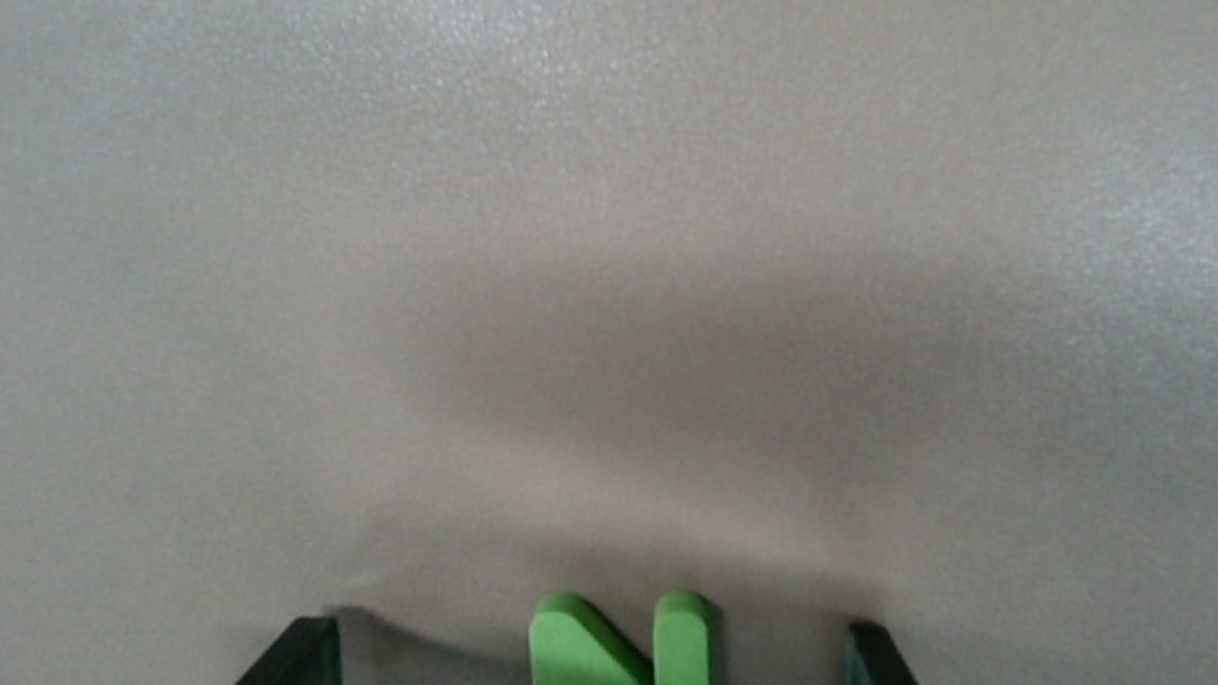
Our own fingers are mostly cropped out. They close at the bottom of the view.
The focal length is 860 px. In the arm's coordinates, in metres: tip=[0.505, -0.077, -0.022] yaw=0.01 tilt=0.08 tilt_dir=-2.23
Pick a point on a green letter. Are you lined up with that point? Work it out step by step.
Green letter: pixel (586, 668)
Where the gripper would land: (592, 664)
Error right in the picture ≈ 0.002 m
Error up in the picture ≈ 0.011 m
Picture right, in the arm's axes = (cos(yaw), sin(yaw)) = (cos(0.01), sin(0.01)) = (1.000, 0.010)
Picture up, in the arm's axes = (-sin(yaw), cos(yaw)) = (-0.010, 1.000)
Move = error right × picture right + error up × picture up = 0.002 × (1.000, 0.010) + 0.011 × (-0.010, 1.000) = (0.002, 0.011) m
New position = tip + move = (0.505, -0.077) + (0.002, 0.011) = (0.507, -0.066) m
Length of the move = √(0.002² + 0.011²) = 0.011 m
Lined up (within 0.02 m)? 0.011 < 0.02, so yes
